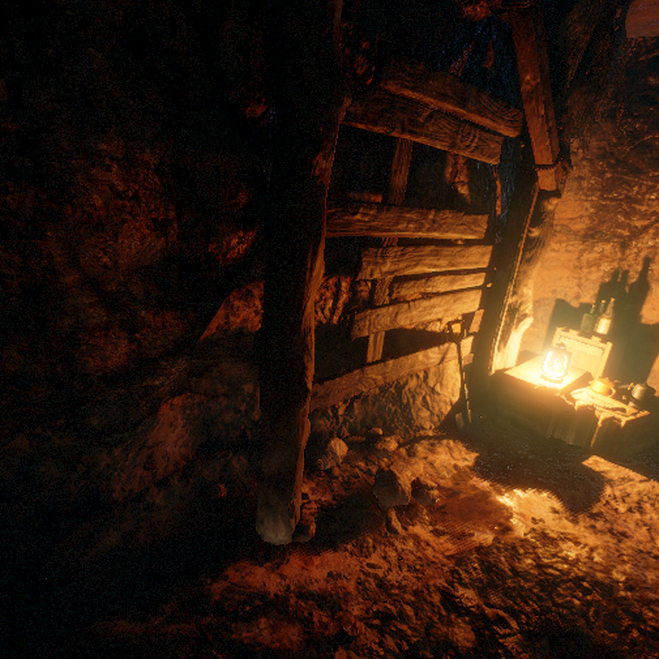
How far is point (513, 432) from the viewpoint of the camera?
4.74 m

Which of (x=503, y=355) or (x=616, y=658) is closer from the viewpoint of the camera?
(x=616, y=658)

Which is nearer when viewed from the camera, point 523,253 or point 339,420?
point 339,420

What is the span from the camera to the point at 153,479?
11.2ft

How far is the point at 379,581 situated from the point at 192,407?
2.01m

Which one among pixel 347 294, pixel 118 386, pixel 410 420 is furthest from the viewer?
pixel 410 420

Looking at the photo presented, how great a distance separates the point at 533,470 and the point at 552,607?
57.3 inches

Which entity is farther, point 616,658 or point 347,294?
point 347,294

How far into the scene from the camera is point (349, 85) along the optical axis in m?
2.58

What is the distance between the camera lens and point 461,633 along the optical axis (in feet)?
8.30

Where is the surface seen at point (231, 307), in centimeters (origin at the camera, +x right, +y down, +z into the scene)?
(-78, -17, 332)

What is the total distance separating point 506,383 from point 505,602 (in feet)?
8.68

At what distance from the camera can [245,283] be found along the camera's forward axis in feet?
10.6

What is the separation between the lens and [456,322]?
4449 millimetres

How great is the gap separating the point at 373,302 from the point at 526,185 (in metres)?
2.24

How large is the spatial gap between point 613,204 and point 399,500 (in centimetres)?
487

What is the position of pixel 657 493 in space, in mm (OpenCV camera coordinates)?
(3006, 1512, 3810)

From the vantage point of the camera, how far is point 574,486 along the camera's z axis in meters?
3.75

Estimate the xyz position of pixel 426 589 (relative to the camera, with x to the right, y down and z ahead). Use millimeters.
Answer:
(658, 1772, 2815)

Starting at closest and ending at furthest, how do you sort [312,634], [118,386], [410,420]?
1. [312,634]
2. [118,386]
3. [410,420]

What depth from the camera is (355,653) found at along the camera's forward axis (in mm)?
2381

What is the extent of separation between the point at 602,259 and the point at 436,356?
319 cm

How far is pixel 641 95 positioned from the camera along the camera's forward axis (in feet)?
17.1
